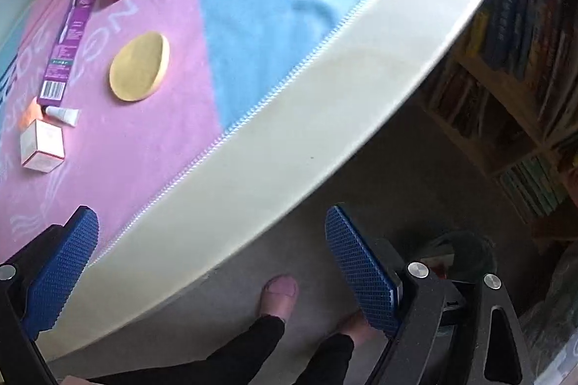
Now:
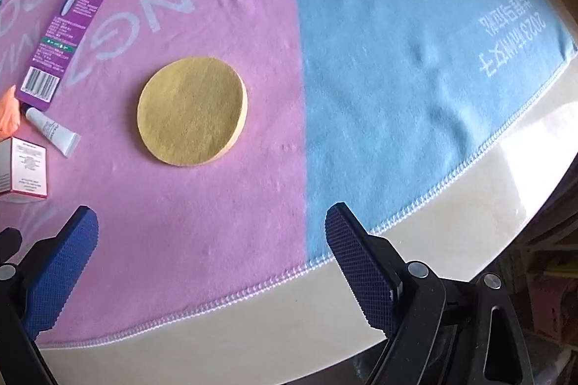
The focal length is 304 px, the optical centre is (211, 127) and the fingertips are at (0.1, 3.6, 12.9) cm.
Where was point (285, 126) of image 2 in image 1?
[195, 53]
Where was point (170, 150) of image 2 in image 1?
[130, 92]
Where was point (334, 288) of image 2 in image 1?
[249, 150]
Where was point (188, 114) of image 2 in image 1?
[137, 67]
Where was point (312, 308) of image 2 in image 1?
[237, 168]
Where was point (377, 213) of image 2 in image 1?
[266, 83]
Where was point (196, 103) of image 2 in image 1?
[140, 60]
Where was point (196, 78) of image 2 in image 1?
[139, 46]
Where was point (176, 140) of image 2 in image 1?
[132, 85]
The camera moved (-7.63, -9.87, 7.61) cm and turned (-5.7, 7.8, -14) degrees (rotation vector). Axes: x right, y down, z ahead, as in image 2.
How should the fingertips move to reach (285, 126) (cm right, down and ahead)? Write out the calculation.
Match in image 1: (195, 53)
Lens distortion: small
Without the rotation = (195, 53) rotated by (5.7, -7.8, 14) degrees = (175, 12)
Parallax in y = 12 - 126 = -114 px
Pixels from centre = 12 - 127 = -115 px
Depth = (focal length * move down - pixels from centre * move ahead) / parallax = (304 * (-9.87) - (-115) * 7.61) / (-114) = (-3000.48 - (-875.15)) / (-114) = -2125.33 / (-114) = 18.6 cm
Right of the camera = (x - centre x) * depth / focal length = (285 - 211) * 18.6 / 304 = 4.5 cm
Down from the camera = (y - centre y) * depth / focal length = (126 - 127) * 18.6 / 304 = -0.1 cm
From the fingertips = (right, down, depth) - fingertips = (4.5, -0.1, 18.6) - (0.1, 3.6, 12.9) = (4.4, -3.7, 5.7) cm
Would closing now pinch that exact spot? no
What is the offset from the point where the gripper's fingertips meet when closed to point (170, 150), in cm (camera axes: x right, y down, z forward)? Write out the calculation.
Match in image 1: (130, 92)
Lens distortion: small
Without the rotation = (130, 92) rotated by (5.7, -7.8, 14) degrees = (98, 34)
Parallax in y = 34 - 150 = -116 px
Pixels from centre = 34 - 127 = -93 px
Depth = (focal length * move down - pixels from centre * move ahead) / parallax = (304 * (-9.87) - (-93) * 7.61) / (-116) = (-3000.48 - (-707.73)) / (-116) = -2292.75 / (-116) = 19.8 cm
Right of the camera = (x - centre x) * depth / focal length = (170 - 211) * 19.8 / 304 = -2.7 cm
Down from the camera = (y - centre y) * depth / focal length = (150 - 127) * 19.8 / 304 = 1.5 cm
From the fingertips = (right, down, depth) - fingertips = (-2.7, 1.5, 19.8) - (0.1, 3.6, 12.9) = (-2.8, -2.1, 6.9) cm
Would closing now pinch that exact spot? no
